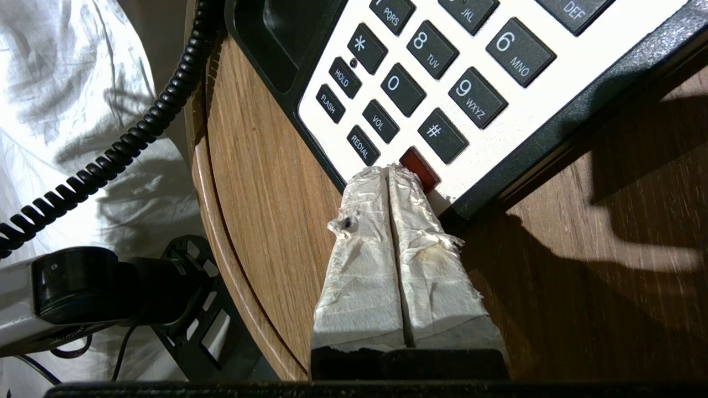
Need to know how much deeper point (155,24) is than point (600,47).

311 mm.

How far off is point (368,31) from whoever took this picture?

117 mm.

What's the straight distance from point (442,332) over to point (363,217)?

37 mm.

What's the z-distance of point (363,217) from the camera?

96 mm.

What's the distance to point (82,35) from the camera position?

364 mm.

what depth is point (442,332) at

71 mm.

